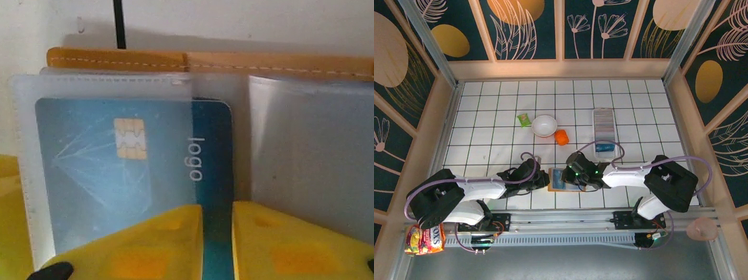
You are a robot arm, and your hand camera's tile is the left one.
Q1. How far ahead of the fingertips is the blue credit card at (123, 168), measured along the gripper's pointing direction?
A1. Around 10 mm to go.

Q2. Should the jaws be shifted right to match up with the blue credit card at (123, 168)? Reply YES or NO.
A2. NO

